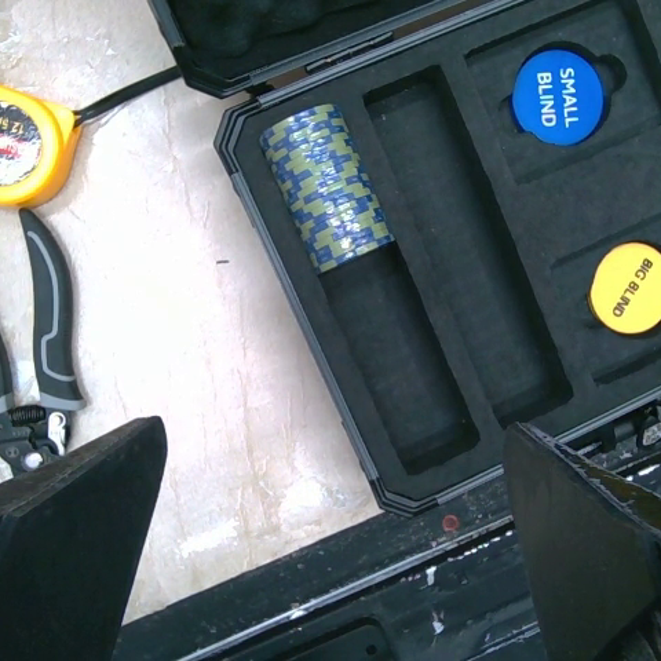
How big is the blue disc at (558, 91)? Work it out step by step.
True size ≈ 4.8 cm
Endpoints: (558, 50), (558, 145)
Size in the image = 145 − 50 = 95 px
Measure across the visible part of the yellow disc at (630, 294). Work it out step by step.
True size ≈ 4.8 cm
Endpoints: (613, 330), (653, 249)
Size in the image = √((653 − 613)² + (330 − 249)²) = 90 px
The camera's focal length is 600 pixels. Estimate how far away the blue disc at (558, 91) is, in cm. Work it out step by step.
Depth = focal length × true size / size in the image = 600 × 4.8 / 95 = 30.3 cm
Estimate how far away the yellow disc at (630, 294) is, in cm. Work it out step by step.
Depth = focal length × true size / size in the image = 600 × 4.8 / 90 = 32.0 cm
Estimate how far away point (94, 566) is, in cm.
10.7
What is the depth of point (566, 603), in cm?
10.2
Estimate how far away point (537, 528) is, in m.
0.118
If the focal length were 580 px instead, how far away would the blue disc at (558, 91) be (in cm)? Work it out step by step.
Depth = focal length × true size / size in the image = 580 × 4.8 / 95 = 29.3 cm
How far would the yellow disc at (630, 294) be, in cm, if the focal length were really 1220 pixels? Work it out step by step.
Depth = focal length × true size / size in the image = 1220 × 4.8 / 90 = 65.1 cm
